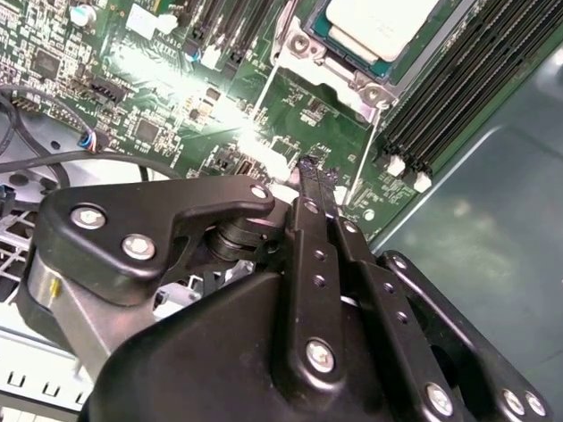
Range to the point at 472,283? It's 164 millimetres away.
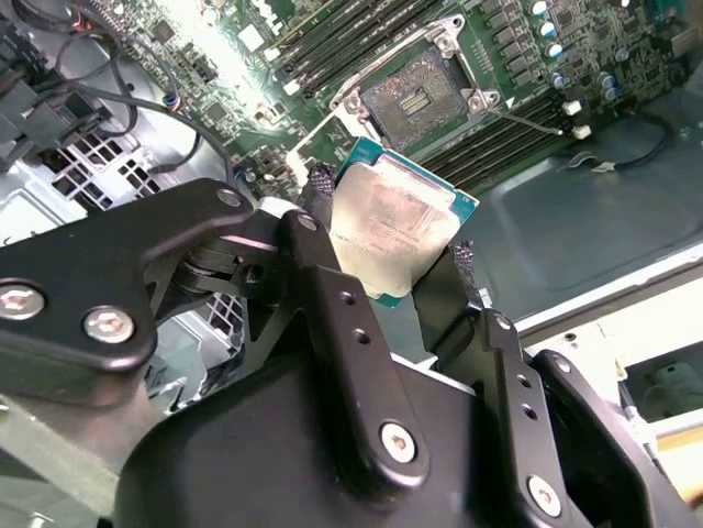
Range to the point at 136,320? It's 64 millimetres away.
